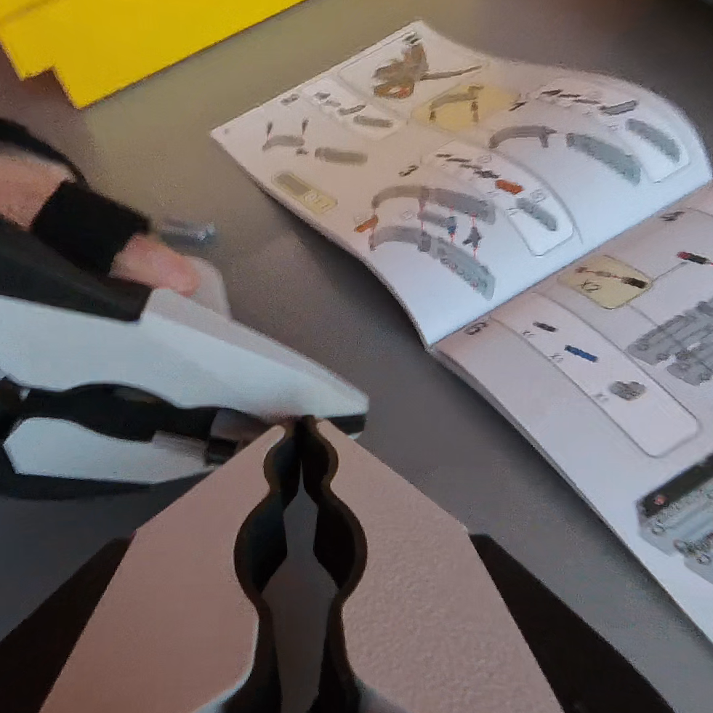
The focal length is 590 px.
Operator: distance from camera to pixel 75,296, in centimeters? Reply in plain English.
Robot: Pixel 75,296 is at a depth of 12.9cm.
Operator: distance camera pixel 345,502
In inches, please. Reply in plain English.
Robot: Pixel 345,502 appears at a camera distance of 3.9in.
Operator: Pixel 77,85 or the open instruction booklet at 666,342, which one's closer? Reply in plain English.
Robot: Between the open instruction booklet at 666,342 and pixel 77,85, the lens is nearest to the open instruction booklet at 666,342.
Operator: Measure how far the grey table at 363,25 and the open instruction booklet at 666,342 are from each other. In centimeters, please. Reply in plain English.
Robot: The Euclidean distance from the grey table at 363,25 to the open instruction booklet at 666,342 measures 25.4cm.
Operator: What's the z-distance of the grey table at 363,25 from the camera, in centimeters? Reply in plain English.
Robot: In camera coordinates, the grey table at 363,25 has a depth of 35.6cm.
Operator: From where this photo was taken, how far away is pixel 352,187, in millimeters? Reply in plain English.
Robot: The estimated depth of pixel 352,187 from the camera is 253mm.
